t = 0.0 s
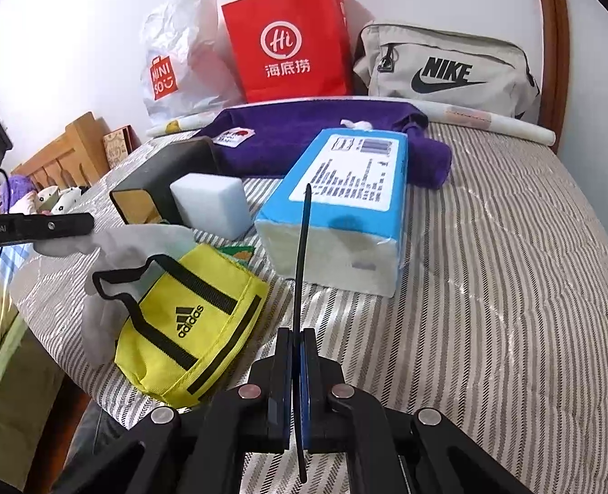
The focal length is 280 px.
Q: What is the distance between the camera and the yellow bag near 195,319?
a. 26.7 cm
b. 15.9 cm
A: b. 15.9 cm
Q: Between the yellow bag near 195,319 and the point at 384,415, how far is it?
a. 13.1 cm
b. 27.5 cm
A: a. 13.1 cm
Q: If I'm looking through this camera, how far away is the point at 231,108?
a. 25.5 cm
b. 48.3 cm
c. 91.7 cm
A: b. 48.3 cm
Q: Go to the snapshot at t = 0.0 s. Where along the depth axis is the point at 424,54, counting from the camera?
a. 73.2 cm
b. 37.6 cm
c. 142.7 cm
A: b. 37.6 cm
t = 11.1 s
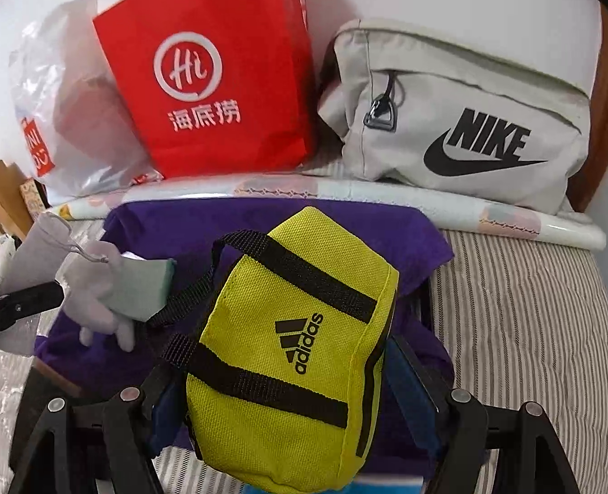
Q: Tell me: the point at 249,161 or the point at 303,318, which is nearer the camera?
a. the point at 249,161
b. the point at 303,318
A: b. the point at 303,318
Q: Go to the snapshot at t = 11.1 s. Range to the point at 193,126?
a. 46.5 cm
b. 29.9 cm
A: b. 29.9 cm
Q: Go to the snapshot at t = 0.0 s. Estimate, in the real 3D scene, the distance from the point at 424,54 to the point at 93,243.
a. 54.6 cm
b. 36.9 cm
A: a. 54.6 cm
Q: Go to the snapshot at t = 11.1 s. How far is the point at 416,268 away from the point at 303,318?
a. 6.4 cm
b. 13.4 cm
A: b. 13.4 cm
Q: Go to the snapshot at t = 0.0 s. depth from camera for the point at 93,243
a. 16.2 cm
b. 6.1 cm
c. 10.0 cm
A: a. 16.2 cm
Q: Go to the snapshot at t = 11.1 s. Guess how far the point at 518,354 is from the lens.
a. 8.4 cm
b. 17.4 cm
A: b. 17.4 cm
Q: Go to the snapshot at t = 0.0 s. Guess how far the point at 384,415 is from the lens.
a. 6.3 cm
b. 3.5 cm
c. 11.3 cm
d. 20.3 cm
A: a. 6.3 cm
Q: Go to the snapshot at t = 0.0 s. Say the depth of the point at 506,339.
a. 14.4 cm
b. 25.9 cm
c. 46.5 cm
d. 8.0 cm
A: a. 14.4 cm
